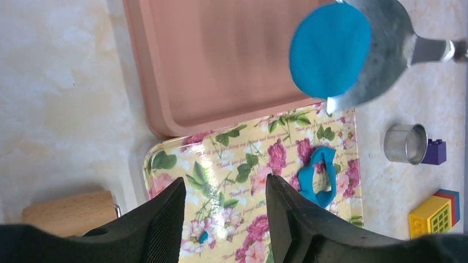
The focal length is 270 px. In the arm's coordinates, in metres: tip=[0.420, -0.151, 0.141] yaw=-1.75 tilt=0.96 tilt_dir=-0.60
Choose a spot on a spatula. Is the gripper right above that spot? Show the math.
Spatula: pixel (402, 49)
Going straight down, the gripper lands at: (165, 165)
Error right in the image ≈ 0.145 m
Error up in the image ≈ 0.095 m
Image right, in the arm's axes = (cos(yaw), sin(yaw)) = (cos(-1.75), sin(-1.75)) = (-0.178, -0.984)
Image up, in the arm's axes = (-sin(yaw), cos(yaw)) = (0.984, -0.178)
Move = error right × image right + error up × image up = 0.145 × (-0.178, -0.984) + 0.095 × (0.984, -0.178) = (0.068, -0.160) m
Goal = tip + move = (0.420, -0.151) + (0.068, -0.160) = (0.488, -0.311) m
Distance to move = √(0.068² + (-0.160)²) = 0.174 m
Lined up (within 0.02 m)? 0.174 ≥ 0.02, so no
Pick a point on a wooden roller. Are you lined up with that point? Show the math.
Wooden roller: pixel (68, 215)
Going straight down, the gripper lands at: (165, 165)
Error right in the image ≈ -0.079 m
Error up in the image ≈ -0.032 m
Image right, in the arm's axes = (cos(yaw), sin(yaw)) = (cos(-1.75), sin(-1.75)) = (-0.178, -0.984)
Image up, in the arm's axes = (-sin(yaw), cos(yaw)) = (0.984, -0.178)
Move = error right × image right + error up × image up = -0.079 × (-0.178, -0.984) + (-0.032) × (0.984, -0.178) = (-0.017, 0.083) m
Goal = tip + move = (0.420, -0.151) + (-0.017, 0.083) = (0.403, -0.068) m
Distance to move = √((-0.017)² + 0.083²) = 0.085 m
Lined up (within 0.02 m)? 0.085 ≥ 0.02, so no
